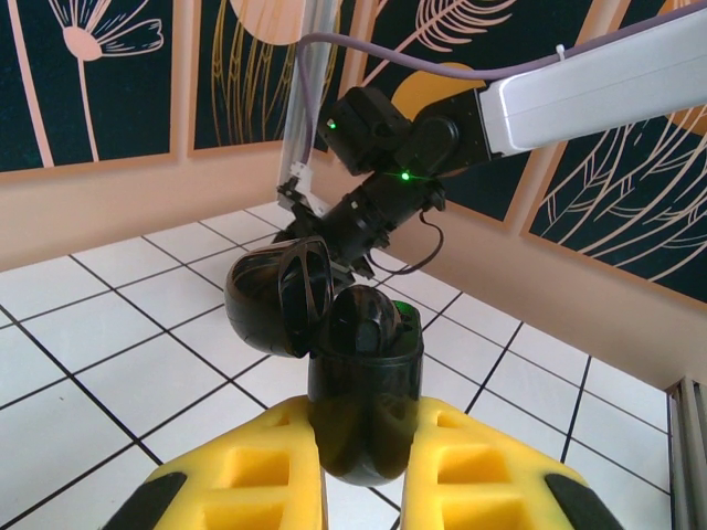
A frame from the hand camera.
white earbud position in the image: No white earbud in view.
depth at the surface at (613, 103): 0.292 m.
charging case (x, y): (365, 387)
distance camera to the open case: 0.069 m.
